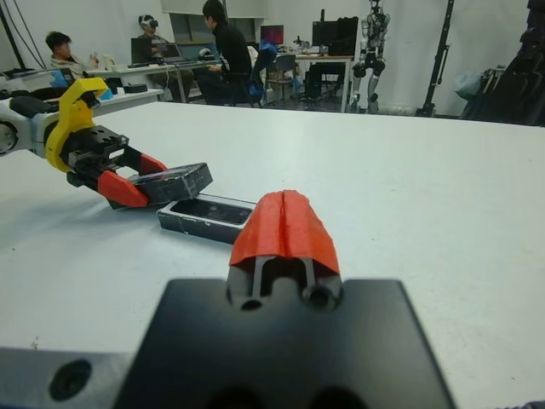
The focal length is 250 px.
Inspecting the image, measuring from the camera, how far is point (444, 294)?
202 mm

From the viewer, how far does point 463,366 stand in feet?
0.516

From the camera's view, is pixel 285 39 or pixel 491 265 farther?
pixel 285 39

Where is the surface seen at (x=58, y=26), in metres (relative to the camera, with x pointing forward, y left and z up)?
(2.363, 2.163, 1.886)

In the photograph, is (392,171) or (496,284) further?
(392,171)

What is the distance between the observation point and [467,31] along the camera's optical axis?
2327mm

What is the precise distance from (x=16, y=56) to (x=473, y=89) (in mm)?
4000

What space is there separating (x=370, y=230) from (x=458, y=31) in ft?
10.451

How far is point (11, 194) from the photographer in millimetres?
349

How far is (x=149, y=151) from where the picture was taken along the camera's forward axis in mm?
473

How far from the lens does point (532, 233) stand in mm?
260

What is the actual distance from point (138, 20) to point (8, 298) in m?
4.004

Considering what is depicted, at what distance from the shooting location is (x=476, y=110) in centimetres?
191.3

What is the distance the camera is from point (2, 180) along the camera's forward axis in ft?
1.277

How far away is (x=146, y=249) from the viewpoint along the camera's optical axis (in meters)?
0.251

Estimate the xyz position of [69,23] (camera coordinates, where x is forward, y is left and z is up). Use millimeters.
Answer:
(2431, 2105, 1965)

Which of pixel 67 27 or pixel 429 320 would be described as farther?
pixel 67 27

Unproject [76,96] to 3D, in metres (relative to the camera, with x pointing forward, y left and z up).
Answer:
(0.253, 0.206, 0.125)

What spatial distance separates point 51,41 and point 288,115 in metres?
2.777

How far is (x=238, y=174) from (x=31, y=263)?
0.253 meters

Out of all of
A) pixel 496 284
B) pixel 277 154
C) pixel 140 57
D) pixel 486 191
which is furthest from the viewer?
pixel 140 57

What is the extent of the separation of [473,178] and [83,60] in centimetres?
367.4

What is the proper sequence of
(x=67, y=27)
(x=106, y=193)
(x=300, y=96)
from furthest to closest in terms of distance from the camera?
(x=300, y=96), (x=67, y=27), (x=106, y=193)
